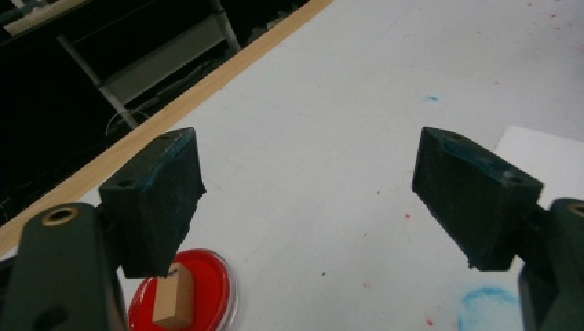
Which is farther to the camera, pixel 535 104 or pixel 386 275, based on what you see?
pixel 535 104

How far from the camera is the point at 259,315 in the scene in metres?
0.201

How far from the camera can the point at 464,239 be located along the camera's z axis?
0.274 ft

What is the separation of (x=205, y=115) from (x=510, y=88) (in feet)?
1.100

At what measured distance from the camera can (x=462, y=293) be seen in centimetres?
17.7

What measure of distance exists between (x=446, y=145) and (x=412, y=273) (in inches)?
5.08

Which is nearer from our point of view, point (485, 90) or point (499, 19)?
point (485, 90)

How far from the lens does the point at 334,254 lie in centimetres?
21.5

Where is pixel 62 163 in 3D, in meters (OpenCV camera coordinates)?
(-1.090, -0.012, 1.408)

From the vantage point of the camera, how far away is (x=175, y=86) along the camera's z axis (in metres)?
1.634

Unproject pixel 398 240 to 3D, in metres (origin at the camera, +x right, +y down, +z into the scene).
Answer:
(0.075, 0.052, 0.209)

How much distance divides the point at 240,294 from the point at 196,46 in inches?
66.32

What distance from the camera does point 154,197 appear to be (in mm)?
76

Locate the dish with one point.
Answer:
[207, 272]

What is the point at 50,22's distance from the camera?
88.6 cm

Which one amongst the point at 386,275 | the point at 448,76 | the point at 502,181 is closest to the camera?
the point at 502,181

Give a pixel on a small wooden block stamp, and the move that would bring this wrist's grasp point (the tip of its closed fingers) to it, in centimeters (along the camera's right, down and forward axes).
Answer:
[174,301], offset (-7.8, 8.8, 7.6)

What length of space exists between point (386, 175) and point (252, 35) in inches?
72.02

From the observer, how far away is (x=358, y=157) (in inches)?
10.62
